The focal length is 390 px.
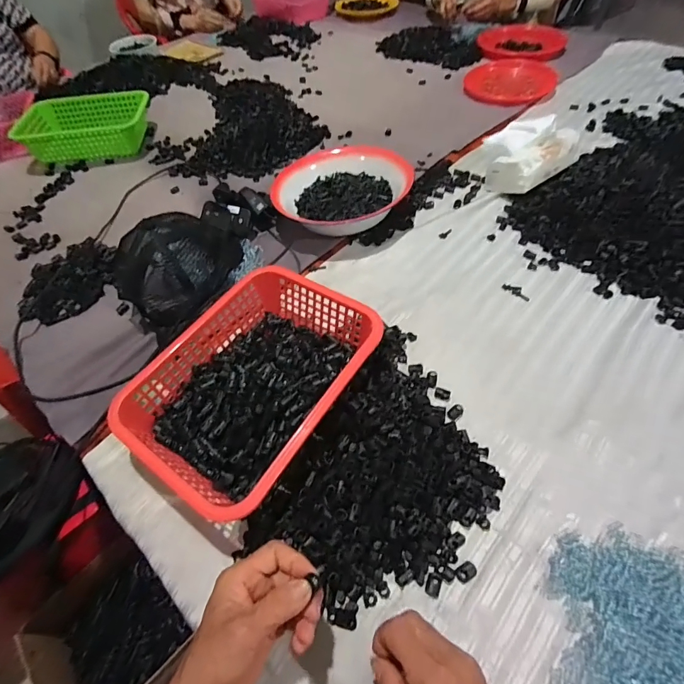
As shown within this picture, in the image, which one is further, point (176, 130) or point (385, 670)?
point (176, 130)

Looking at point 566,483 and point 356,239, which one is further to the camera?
point 356,239

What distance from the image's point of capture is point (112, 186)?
0.821 metres

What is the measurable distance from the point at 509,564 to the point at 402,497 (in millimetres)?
121

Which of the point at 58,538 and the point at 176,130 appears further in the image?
the point at 176,130

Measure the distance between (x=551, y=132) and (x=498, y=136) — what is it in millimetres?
90

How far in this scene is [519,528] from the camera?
1.393ft

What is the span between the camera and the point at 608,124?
3.013ft

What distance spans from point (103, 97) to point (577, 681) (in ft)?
4.374

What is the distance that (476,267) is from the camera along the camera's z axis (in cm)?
66.6

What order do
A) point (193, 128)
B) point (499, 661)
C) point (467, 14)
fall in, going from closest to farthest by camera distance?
point (499, 661) < point (193, 128) < point (467, 14)

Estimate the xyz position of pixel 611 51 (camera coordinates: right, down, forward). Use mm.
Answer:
(769, -831, 1188)

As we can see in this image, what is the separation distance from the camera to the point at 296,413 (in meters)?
0.464

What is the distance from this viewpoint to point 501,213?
73.6cm

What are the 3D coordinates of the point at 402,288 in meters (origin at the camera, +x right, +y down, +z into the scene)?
(0.096, -0.086, 0.642)

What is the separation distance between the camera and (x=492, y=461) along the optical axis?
46.9 centimetres

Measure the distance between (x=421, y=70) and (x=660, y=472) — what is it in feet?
3.868

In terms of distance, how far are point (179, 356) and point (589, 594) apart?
504 mm

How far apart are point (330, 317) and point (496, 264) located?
12.28 inches

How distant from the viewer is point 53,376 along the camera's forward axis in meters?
0.539

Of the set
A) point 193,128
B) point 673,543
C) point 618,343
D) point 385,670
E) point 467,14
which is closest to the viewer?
point 385,670

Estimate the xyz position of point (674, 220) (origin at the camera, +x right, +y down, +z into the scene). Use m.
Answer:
(0.499, -0.183, 0.628)

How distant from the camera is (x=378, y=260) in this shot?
0.685 meters
